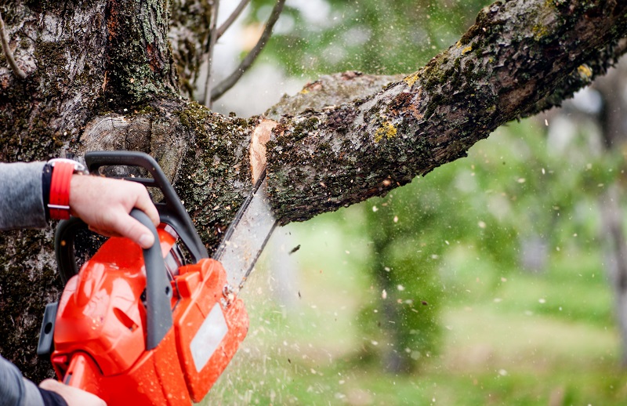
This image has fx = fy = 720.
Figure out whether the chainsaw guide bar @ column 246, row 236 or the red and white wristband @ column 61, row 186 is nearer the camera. red and white wristband
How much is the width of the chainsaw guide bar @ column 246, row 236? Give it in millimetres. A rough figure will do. 53
